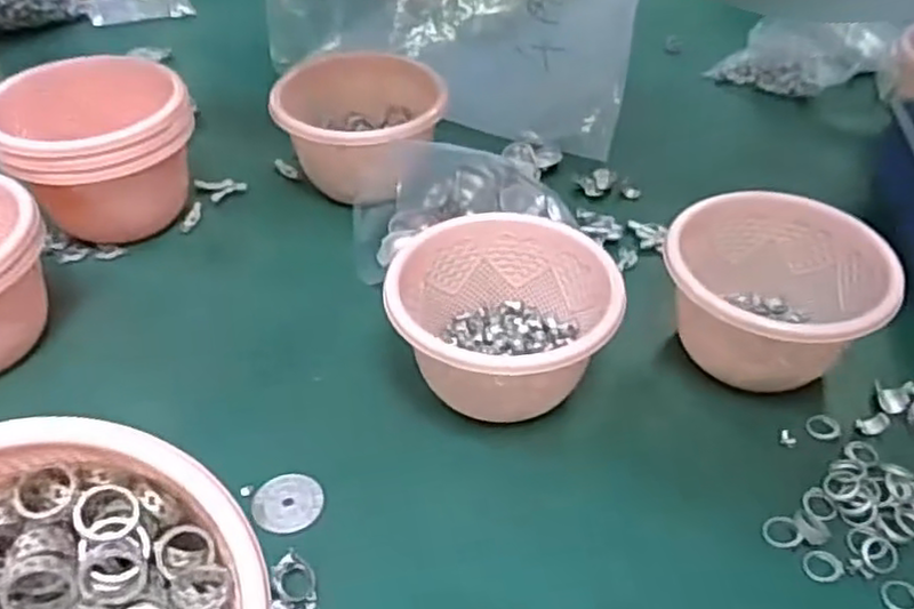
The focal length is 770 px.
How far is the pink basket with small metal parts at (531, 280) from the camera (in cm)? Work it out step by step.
Edges: (383, 308), (626, 308)
Real size ≈ 16.5 cm
Size in pixels = 626 − 383 = 243 px
Distance = focal length × real size ÷ size in pixels = 770 × 16.5 ÷ 243 = 52.3 cm
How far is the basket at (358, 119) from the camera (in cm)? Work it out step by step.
Edges: (268, 108), (446, 108)
Real size ≈ 15.7 cm
Size in pixels = 446 − 268 = 178 px
Distance = focal length × real size ÷ size in pixels = 770 × 15.7 ÷ 178 = 67.9 cm
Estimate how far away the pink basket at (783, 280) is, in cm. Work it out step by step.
Edges: (668, 275), (905, 275)
Real size ≈ 16.9 cm
Size in pixels = 905 − 668 = 237 px
Distance = focal length × real size ÷ size in pixels = 770 × 16.9 ÷ 237 = 54.9 cm
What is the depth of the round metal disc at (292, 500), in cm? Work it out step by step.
Edges: (250, 503), (325, 503)
Real size ≈ 4.7 cm
Size in pixels = 325 − 250 = 75 px
Distance = focal length × real size ÷ size in pixels = 770 × 4.7 ÷ 75 = 48.3 cm
